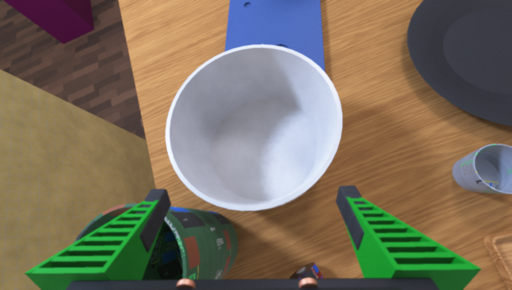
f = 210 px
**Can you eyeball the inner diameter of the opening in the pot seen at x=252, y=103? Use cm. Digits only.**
16

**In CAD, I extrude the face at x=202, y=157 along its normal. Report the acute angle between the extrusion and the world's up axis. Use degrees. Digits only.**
81

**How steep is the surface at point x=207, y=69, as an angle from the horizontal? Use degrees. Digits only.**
89

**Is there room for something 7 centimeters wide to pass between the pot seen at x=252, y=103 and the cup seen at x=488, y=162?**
yes

